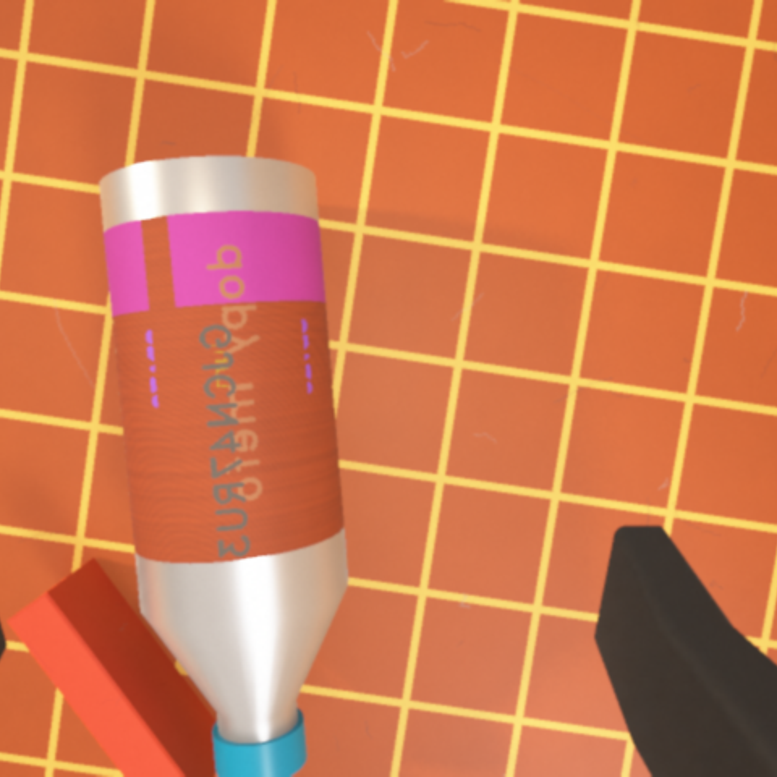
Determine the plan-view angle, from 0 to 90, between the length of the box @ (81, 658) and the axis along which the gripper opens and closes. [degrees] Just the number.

55

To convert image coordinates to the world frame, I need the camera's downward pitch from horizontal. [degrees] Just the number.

87

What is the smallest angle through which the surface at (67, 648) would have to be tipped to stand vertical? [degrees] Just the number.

90

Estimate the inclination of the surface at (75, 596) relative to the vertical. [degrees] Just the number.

0

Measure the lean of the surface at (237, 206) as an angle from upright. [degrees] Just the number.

68

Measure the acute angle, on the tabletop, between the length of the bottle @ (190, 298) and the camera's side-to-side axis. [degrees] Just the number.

85

